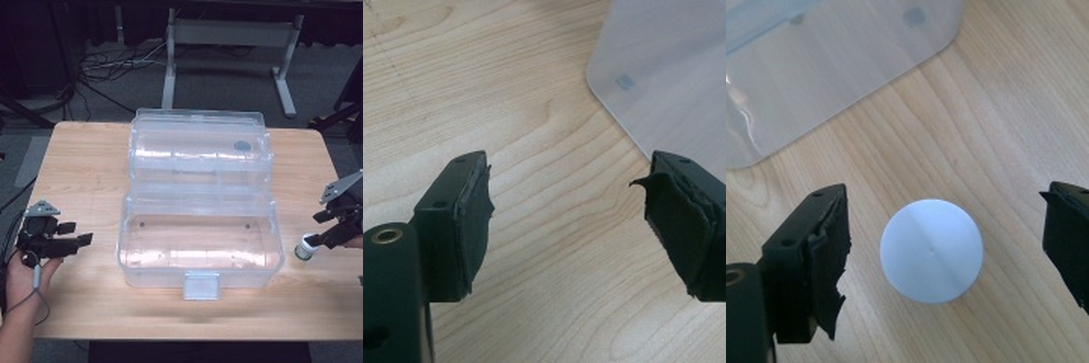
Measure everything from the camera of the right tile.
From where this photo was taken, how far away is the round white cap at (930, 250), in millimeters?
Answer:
127
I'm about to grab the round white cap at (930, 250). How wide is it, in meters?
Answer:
0.040
